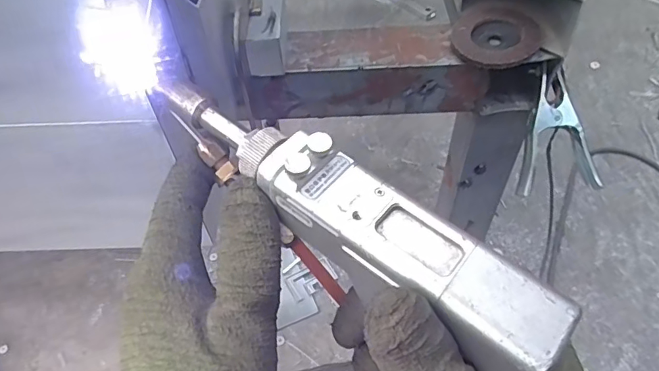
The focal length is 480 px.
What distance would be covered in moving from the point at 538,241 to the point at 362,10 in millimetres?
946

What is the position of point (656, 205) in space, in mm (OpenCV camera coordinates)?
(712, 44, 1046)

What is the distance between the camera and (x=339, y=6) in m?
1.570

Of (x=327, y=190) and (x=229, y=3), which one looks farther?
(x=229, y=3)

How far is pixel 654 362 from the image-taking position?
84.7 cm

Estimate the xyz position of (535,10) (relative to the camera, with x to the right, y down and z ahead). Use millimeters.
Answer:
(233, -198, 542)

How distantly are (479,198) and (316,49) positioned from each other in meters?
0.381

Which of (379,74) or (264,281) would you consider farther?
(379,74)

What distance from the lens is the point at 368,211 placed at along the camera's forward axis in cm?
18.9

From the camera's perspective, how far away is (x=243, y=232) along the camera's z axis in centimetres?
20.5

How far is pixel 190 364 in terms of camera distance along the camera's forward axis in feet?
0.667

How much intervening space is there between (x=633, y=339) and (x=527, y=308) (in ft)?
2.892

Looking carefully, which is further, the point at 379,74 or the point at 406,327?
the point at 379,74

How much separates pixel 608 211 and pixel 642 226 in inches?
2.76

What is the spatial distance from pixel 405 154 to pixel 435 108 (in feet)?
1.799

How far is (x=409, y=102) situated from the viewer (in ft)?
1.956

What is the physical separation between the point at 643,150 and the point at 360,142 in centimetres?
67.4

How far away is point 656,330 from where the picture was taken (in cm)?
88.1

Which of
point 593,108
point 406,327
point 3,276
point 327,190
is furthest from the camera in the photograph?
point 593,108

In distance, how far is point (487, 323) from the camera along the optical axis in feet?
0.545

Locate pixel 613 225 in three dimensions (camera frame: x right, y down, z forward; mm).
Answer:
(600, 84, 1015)

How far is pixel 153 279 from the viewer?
222 mm

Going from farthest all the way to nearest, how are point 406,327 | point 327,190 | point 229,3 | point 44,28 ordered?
1. point 229,3
2. point 44,28
3. point 327,190
4. point 406,327
